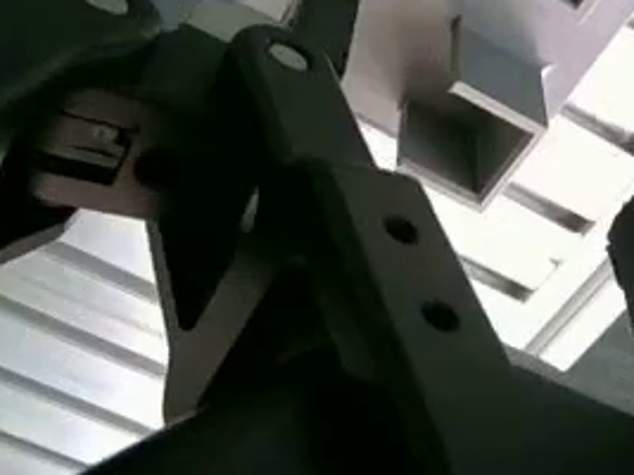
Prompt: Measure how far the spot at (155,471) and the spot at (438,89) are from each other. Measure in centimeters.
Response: 26.5 cm

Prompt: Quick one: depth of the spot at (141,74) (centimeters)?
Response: 10.6 cm

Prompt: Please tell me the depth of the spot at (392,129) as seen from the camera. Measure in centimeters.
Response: 33.1 cm

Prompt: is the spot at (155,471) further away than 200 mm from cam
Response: no

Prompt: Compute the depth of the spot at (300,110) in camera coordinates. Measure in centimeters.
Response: 10.2 cm

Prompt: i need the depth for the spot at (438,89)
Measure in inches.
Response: 12.5 in

